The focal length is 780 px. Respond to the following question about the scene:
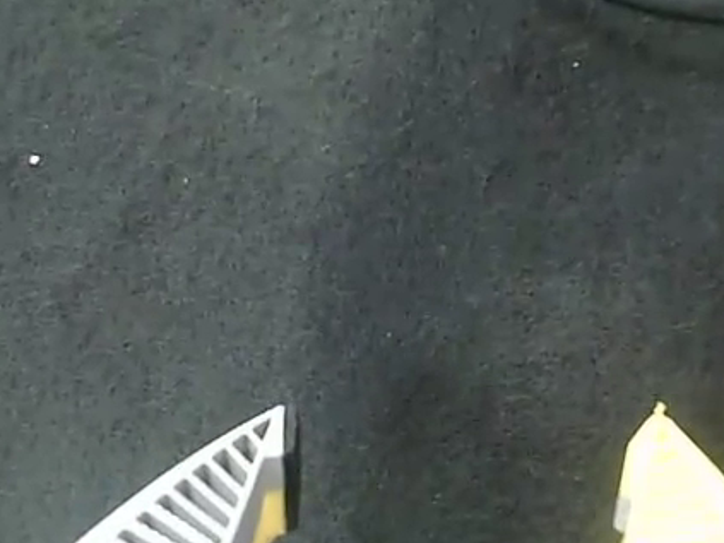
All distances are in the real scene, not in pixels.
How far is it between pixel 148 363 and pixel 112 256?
25 mm

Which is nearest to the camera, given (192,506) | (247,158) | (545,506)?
(192,506)

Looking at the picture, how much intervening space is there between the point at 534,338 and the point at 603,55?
0.053 m

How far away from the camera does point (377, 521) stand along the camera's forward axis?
14.7 centimetres

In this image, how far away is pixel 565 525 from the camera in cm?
13.9

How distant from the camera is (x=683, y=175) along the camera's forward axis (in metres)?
0.142

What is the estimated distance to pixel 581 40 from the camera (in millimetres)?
149

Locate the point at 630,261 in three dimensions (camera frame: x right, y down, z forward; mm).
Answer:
(48, -2, 142)

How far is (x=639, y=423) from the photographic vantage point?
139 millimetres

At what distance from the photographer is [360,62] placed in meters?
0.157

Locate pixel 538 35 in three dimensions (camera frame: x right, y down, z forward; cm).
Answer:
(3.3, -4.4, 15.0)

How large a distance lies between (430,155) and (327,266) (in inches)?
1.16

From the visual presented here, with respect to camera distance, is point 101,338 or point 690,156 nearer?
point 690,156

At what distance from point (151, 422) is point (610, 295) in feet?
0.308

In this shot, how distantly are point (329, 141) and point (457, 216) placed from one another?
3.0 cm

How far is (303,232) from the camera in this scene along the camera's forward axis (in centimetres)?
15.6

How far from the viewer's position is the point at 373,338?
5.95 inches

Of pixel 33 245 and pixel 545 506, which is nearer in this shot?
pixel 545 506

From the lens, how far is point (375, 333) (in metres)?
0.151

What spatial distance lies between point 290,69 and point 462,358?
0.224 ft

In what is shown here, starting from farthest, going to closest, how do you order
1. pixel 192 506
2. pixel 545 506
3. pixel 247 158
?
pixel 247 158 > pixel 545 506 > pixel 192 506

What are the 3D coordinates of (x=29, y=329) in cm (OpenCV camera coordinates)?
(-7.3, 1.3, 16.8)
